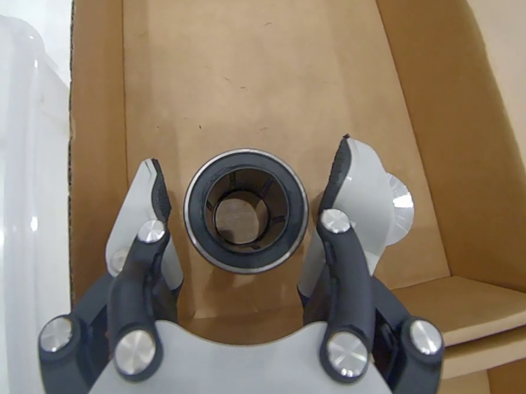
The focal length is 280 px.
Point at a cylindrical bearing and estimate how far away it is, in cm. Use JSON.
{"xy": [247, 205], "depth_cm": 18.4}
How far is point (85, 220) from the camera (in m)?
0.12
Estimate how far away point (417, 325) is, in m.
0.07
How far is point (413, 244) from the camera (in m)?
0.18
